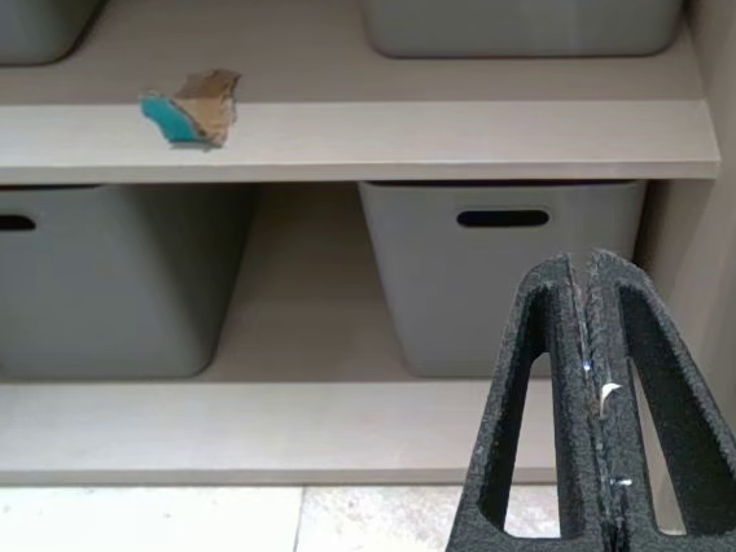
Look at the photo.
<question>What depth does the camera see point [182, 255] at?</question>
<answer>34.9 inches</answer>
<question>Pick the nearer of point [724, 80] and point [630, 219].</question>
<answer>Point [724, 80]</answer>
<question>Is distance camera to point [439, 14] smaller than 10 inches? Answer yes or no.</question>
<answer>No</answer>
